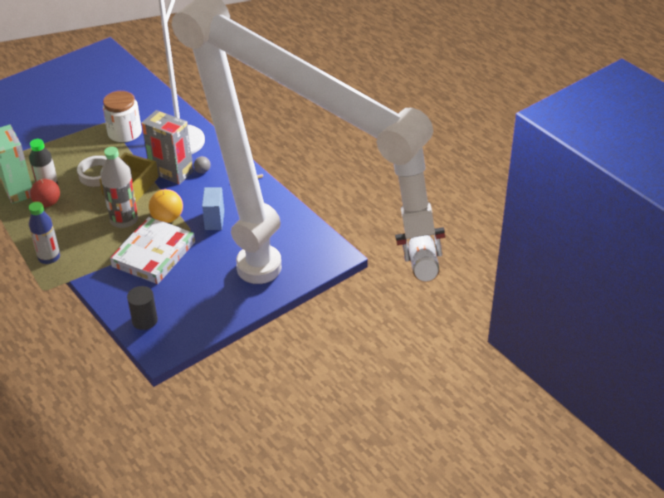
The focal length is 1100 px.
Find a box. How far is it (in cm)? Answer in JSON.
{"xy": [168, 145], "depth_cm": 267.0}
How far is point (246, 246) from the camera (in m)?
2.421
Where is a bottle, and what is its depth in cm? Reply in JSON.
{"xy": [118, 190], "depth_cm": 255.1}
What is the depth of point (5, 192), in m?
2.733
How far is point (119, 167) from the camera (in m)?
2.530
